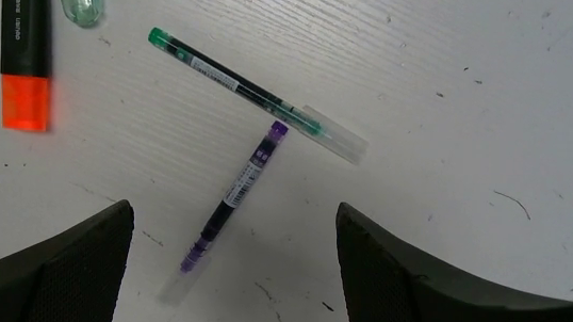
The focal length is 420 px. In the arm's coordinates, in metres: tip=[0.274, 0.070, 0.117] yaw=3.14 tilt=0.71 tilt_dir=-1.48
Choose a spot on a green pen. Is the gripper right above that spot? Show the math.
Green pen: pixel (308, 121)
Spot straight below the gripper: (254, 161)
Offset right in the image ≈ 0.032 m
Offset up in the image ≈ 0.024 m
Image right, in the arm's axes = (cos(yaw), sin(yaw)) = (cos(3.14), sin(3.14)) = (-1.000, 0.002)
Image up, in the arm's axes = (-sin(yaw), cos(yaw)) = (-0.002, -1.000)
Move = offset right * image right + offset up * image up = 0.032 * (-1.000, 0.002) + 0.024 * (-0.002, -1.000) = (-0.032, -0.024) m
Target = tip + move = (0.274, 0.070) + (-0.032, -0.024) = (0.242, 0.046) m
Length of the move = sqrt((-0.032)^2 + (-0.024)^2) = 0.040 m
Lined up (within 0.02 m)? 0.040 >= 0.02, so no
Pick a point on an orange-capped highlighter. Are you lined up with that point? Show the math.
Orange-capped highlighter: pixel (27, 27)
Spot straight below the gripper: (254, 161)
Offset right in the image ≈ -0.130 m
Offset up in the image ≈ 0.078 m
Image right, in the arm's axes = (cos(yaw), sin(yaw)) = (cos(3.14), sin(3.14)) = (-1.000, 0.002)
Image up, in the arm's axes = (-sin(yaw), cos(yaw)) = (-0.002, -1.000)
Move = offset right * image right + offset up * image up = -0.130 * (-1.000, 0.002) + 0.078 * (-0.002, -1.000) = (0.130, -0.078) m
Target = tip + move = (0.274, 0.070) + (0.130, -0.078) = (0.404, -0.008) m
Length of the move = sqrt(0.130^2 + (-0.078)^2) = 0.152 m
Lined up (within 0.02 m)? 0.152 >= 0.02, so no
